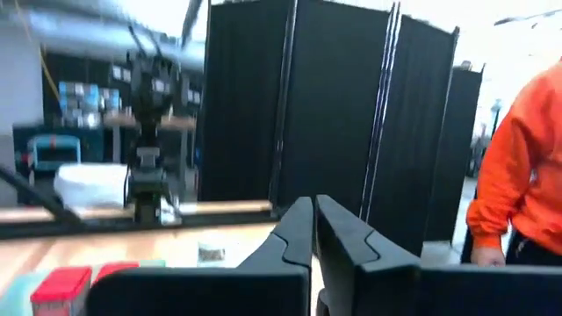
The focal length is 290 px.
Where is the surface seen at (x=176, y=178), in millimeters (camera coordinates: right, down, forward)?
(-1328, 242, 3560)

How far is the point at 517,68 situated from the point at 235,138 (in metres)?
4.449

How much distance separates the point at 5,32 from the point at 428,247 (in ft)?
17.338

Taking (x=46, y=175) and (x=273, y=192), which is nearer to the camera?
(x=273, y=192)

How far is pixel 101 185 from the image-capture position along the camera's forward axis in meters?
2.066

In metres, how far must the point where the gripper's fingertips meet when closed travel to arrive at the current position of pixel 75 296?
0.386

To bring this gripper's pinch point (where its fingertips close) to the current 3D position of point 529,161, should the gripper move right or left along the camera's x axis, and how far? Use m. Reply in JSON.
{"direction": "right", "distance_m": 0.679}

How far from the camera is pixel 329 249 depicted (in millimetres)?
77

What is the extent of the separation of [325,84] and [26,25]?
12.898 feet

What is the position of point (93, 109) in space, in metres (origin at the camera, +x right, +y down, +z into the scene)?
(-1.885, -0.499, 2.806)

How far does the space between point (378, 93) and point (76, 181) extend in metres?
2.210

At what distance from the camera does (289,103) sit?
4.657 feet

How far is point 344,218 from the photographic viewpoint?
3.31 inches

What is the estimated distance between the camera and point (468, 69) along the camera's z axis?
230.9cm

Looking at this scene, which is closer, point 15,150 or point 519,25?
point 15,150

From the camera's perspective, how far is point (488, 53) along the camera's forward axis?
12.674 feet

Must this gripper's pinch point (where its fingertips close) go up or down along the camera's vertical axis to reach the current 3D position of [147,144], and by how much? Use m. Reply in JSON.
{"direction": "up", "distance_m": 0.056}

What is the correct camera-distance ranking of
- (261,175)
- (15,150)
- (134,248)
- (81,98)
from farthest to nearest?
(81,98) → (15,150) → (261,175) → (134,248)

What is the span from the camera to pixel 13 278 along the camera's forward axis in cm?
47.5

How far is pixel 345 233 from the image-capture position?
0.242ft

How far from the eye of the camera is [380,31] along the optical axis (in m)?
1.454

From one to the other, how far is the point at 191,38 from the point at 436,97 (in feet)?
10.364

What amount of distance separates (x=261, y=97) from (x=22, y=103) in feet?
11.983

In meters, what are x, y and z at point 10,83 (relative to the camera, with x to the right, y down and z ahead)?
(-3.240, -0.898, 3.348)

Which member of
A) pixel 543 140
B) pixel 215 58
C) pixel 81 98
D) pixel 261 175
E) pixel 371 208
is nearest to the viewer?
pixel 543 140

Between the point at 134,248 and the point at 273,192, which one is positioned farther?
the point at 273,192

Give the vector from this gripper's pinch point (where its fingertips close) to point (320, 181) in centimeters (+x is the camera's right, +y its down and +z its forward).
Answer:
(19.4, 10.2, 145.0)
